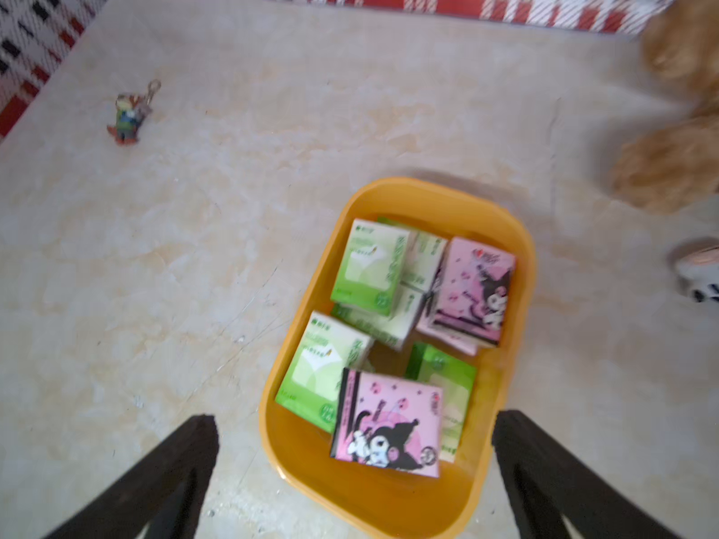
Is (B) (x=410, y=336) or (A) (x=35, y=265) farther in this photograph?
(A) (x=35, y=265)

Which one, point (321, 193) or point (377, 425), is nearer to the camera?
point (377, 425)

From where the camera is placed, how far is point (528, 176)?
1.150 ft

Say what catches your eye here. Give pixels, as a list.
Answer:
- shallow yellow-orange plastic storage box (388,508)

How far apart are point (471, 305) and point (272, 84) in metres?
0.403

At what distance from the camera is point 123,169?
41.6cm

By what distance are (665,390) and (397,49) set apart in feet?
1.569

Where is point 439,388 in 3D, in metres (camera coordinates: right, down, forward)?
(0.060, 0.084, 0.231)

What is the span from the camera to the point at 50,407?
0.320m

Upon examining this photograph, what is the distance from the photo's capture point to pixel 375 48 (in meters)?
0.442

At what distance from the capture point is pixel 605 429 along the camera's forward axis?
10.46 inches

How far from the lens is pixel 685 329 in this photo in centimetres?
28.3

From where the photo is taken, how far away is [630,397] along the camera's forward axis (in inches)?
10.67

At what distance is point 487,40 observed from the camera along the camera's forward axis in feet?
1.401

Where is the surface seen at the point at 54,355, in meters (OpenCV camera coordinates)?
(-0.352, 0.093, 0.338)

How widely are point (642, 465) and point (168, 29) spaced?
32.17 inches

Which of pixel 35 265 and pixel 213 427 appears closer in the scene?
pixel 213 427

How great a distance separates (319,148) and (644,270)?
0.373 meters
